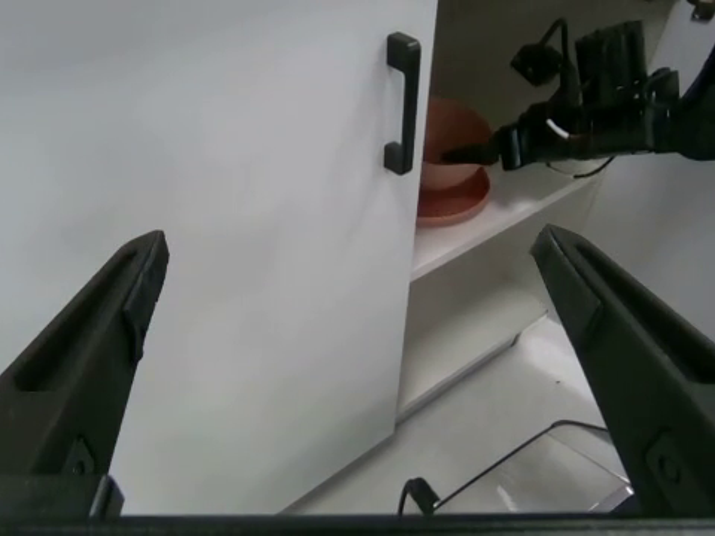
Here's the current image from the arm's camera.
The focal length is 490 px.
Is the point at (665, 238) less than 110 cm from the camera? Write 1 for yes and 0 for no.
1
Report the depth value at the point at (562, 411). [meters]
0.866 m or so.
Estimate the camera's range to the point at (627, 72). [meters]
0.458 m, roughly.
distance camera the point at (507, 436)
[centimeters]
About 82.4 cm.
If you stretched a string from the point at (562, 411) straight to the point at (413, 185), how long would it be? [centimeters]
roughly 63.0 cm
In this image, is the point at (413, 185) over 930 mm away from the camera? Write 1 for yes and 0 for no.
0
